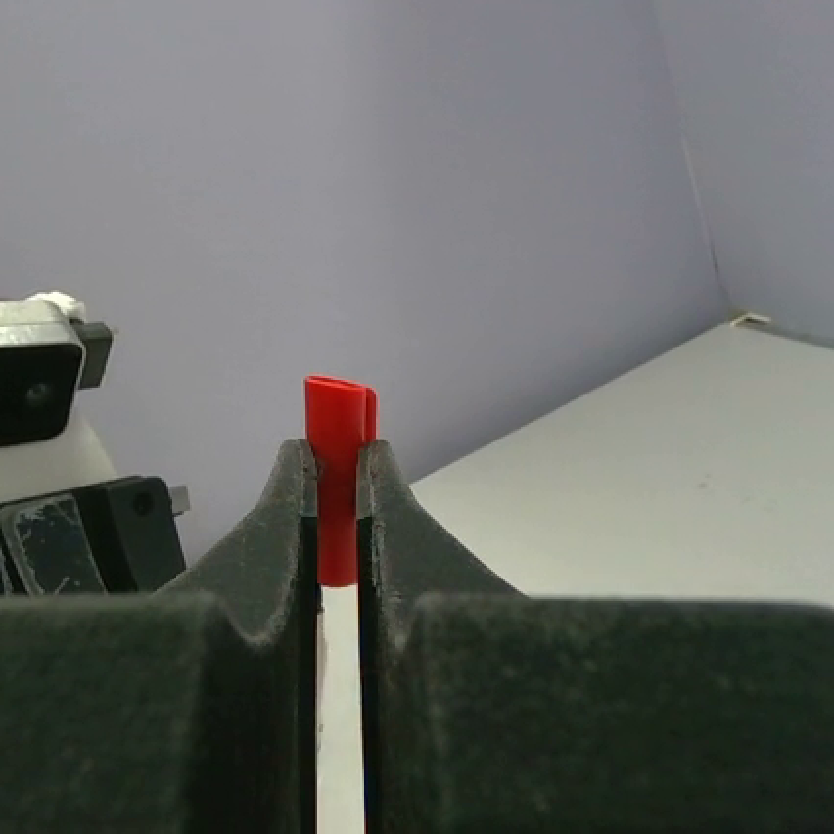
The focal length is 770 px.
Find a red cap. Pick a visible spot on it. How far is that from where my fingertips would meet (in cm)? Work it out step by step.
Where the fingertips would meet: pixel (339, 456), depth ~ 15.0 cm
Red cap: pixel (339, 408), depth ~ 13.8 cm
Forward = object depth - fingertip depth = 13.8 - 15.0 = -1.2 cm
Right of the fingertips ~ 0.0 cm
Down from the fingertips ~ -1.0 cm
Total distance = sqrt(forward**2 + right**2 + down**2) = sqrt((-1.2)**2 + 0.0**2 + (-1.0)**2) = 1.6 cm
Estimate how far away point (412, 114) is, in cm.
74.6
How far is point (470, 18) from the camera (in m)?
0.738
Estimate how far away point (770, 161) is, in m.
0.735
